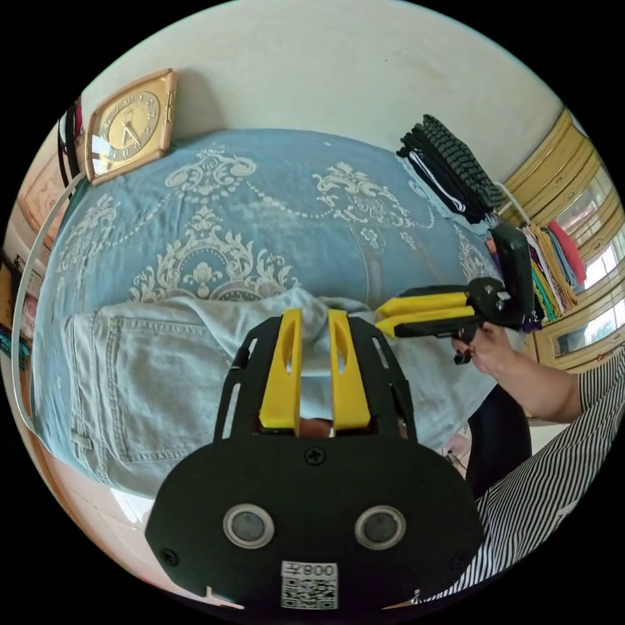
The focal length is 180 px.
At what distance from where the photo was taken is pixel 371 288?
33.0 centimetres

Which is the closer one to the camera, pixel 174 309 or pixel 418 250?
pixel 174 309

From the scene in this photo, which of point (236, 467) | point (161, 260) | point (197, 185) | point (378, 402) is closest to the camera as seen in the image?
point (236, 467)

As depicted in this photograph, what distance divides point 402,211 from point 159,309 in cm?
60.8

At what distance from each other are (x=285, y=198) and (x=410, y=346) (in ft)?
1.295

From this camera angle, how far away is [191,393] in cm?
18.7

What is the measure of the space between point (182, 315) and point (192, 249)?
147 mm

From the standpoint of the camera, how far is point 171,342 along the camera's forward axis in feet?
0.619

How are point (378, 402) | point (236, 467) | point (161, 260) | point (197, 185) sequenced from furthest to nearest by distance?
1. point (197, 185)
2. point (161, 260)
3. point (378, 402)
4. point (236, 467)

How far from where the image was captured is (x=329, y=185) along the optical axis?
408 mm

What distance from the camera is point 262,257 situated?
30.2 cm

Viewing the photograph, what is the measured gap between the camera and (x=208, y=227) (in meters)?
0.297

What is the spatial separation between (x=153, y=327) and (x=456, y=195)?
0.891 metres

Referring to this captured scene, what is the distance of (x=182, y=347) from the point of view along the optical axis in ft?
0.636

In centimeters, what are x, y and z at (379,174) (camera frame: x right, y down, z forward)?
(22.6, -49.5, 49.9)

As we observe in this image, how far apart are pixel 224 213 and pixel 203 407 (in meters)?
0.350

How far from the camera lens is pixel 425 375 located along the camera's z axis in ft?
0.875

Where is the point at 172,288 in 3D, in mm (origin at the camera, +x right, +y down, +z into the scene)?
(-237, -48, 248)

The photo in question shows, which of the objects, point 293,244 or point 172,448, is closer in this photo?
point 172,448

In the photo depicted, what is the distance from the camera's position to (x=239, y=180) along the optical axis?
1.155ft

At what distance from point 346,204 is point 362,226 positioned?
80 mm

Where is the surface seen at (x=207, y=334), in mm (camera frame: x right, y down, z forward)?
(-139, 22, 213)

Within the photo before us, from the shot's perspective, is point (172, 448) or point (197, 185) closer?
point (172, 448)
